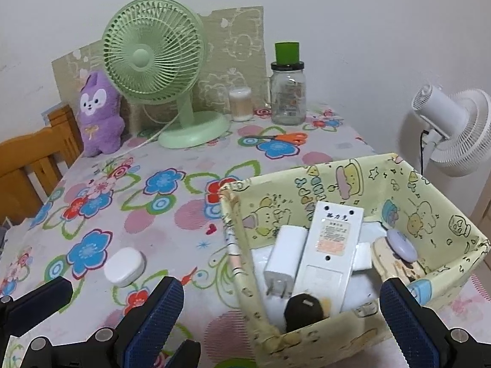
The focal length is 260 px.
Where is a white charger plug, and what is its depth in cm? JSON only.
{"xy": [285, 253], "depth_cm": 22.8}
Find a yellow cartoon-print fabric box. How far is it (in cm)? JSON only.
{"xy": [368, 336], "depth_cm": 14.0}
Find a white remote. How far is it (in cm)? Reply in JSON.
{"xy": [327, 253], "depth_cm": 21.6}
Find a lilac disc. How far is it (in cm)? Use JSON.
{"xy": [402, 247], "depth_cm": 23.5}
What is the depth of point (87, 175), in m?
0.462
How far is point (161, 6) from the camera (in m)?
0.300
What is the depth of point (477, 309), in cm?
21.3
